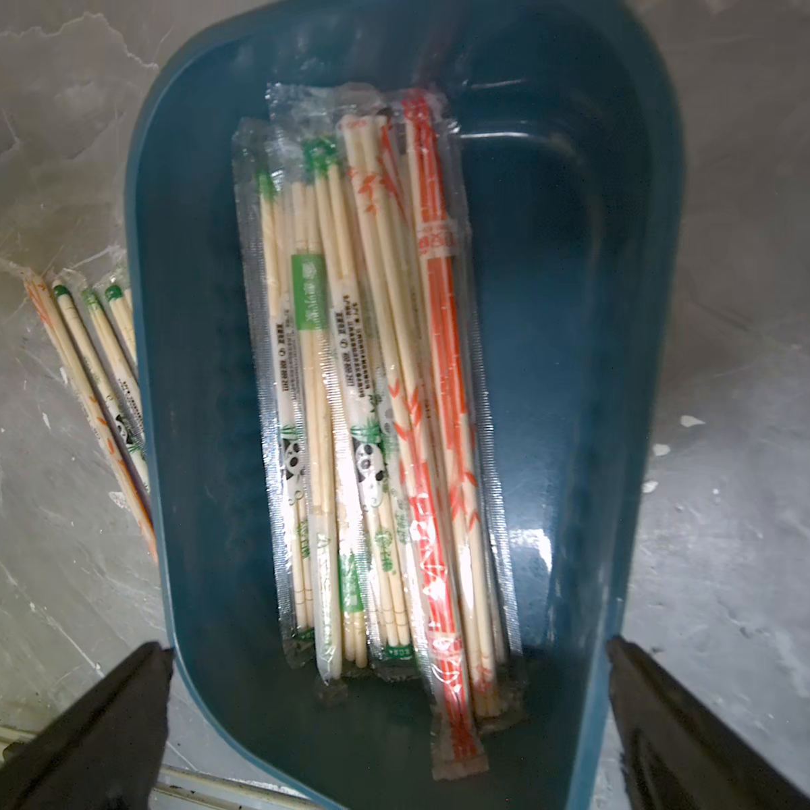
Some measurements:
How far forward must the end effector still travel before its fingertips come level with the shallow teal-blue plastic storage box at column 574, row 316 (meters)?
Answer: 0.099 meters
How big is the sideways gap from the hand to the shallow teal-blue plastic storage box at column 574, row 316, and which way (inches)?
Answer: right 2.8 inches
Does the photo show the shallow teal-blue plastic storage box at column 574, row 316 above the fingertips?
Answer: yes
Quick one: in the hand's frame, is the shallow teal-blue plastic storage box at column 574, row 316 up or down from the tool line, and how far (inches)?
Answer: up 1.6 inches
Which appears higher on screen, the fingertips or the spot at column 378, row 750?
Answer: the fingertips
